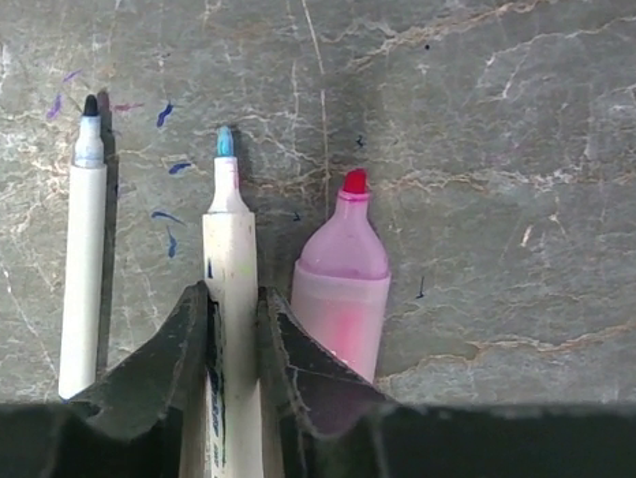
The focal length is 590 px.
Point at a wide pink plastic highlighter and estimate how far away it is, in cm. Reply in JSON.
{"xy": [341, 284], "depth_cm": 14.5}
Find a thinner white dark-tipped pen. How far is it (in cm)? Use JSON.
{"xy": [85, 243], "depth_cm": 15.1}
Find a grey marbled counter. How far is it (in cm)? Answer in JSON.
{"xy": [553, 107], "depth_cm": 13.8}
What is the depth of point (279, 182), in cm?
14.9
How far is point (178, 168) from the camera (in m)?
0.15
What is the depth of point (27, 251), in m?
0.16
